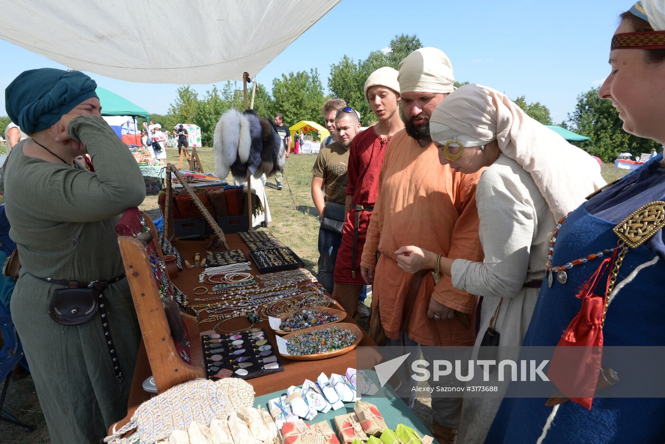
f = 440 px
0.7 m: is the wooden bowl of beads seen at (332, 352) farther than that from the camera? Yes
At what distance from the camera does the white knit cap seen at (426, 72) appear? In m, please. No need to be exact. Approximately 1.5 m
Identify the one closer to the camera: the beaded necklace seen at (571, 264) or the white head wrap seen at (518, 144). The beaded necklace
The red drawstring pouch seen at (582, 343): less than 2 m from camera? Yes
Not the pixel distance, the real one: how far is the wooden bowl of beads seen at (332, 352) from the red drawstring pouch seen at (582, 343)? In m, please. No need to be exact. Approximately 0.7 m
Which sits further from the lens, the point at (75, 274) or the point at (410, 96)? The point at (410, 96)
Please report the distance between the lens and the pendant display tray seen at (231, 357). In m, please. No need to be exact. Approximately 1.4 m
